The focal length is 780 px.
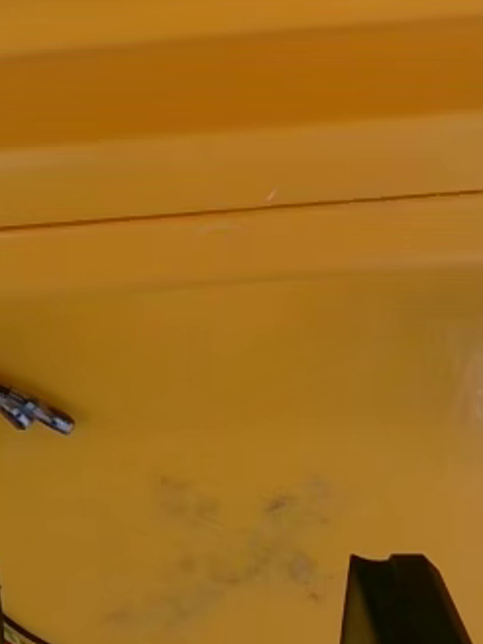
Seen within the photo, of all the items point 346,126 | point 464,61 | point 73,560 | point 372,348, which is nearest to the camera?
point 346,126

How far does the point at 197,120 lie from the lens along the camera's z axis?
0.461ft

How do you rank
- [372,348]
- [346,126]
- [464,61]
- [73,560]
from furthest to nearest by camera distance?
[73,560], [372,348], [464,61], [346,126]

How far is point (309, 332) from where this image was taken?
231mm

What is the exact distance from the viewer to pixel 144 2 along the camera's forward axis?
0.18m

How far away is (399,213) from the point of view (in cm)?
14.3

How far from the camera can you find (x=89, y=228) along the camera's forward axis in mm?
142

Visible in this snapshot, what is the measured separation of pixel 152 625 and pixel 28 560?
0.167 feet

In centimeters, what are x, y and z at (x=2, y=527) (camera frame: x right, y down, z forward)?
(-7.9, 6.8, 26.4)

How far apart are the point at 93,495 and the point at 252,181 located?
6.02 inches

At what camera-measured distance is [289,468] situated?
0.840 feet

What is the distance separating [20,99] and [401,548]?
0.642 feet

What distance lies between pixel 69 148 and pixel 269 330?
0.357 ft

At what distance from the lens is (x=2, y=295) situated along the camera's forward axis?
0.484ft

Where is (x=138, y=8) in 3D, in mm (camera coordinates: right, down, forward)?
(-25, -76, 180)

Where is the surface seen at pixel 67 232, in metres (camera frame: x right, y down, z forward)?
(-0.032, -0.017, 0.142)

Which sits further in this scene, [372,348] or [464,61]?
[372,348]

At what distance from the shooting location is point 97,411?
9.53 inches

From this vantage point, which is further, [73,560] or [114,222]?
[73,560]

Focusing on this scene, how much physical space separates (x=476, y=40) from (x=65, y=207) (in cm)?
10.3

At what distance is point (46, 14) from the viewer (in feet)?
0.59

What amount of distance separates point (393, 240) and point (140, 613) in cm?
19.3

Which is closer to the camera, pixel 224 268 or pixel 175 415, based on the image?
pixel 224 268
